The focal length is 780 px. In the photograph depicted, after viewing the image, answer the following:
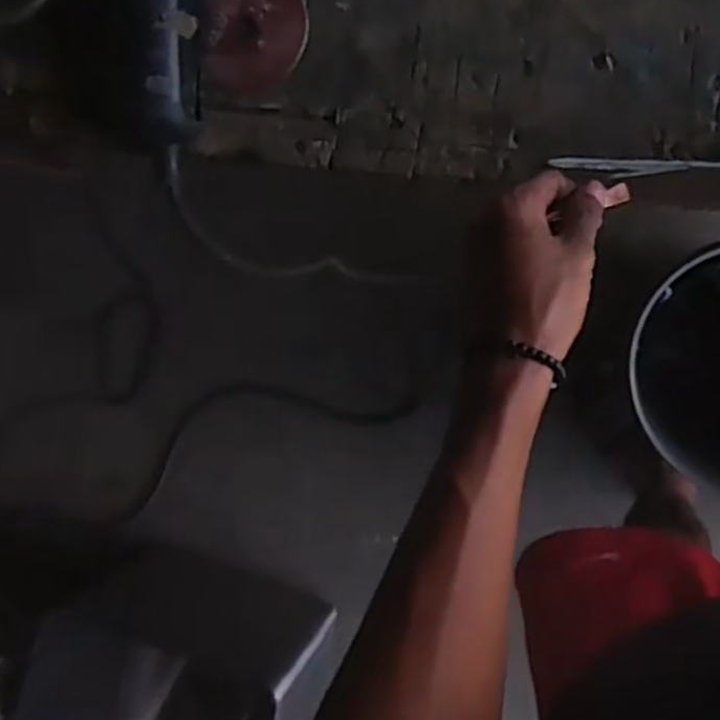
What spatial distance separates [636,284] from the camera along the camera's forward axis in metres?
1.081

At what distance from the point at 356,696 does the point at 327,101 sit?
1.198ft

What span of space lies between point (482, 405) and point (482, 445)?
0.022 metres

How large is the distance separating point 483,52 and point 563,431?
854mm

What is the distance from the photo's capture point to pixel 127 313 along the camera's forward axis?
1.522 m

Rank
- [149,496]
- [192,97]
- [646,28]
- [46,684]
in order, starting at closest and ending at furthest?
[646,28] → [192,97] → [46,684] → [149,496]

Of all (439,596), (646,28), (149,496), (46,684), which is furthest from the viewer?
(149,496)

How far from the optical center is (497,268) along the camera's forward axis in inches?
16.54

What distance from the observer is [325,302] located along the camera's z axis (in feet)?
5.453

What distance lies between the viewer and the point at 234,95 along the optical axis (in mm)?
547

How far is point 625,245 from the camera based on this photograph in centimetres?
106.4

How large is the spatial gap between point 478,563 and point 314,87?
334 mm

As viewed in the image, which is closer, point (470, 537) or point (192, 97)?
point (470, 537)

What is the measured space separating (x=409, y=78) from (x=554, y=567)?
448mm

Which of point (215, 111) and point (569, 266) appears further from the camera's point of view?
point (215, 111)

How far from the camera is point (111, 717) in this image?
156.9 cm

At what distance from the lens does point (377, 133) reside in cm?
52.1

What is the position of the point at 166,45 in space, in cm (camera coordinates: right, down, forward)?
(-12.1, -20.1, 50.1)

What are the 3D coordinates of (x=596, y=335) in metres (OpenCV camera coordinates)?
(0.364, -0.038, 1.161)

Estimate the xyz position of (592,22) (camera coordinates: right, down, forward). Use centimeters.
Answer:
(15.0, -21.9, 47.2)

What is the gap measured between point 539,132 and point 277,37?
0.197 metres

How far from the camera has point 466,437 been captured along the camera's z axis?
1.323 ft

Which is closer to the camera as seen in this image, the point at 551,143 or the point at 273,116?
the point at 551,143
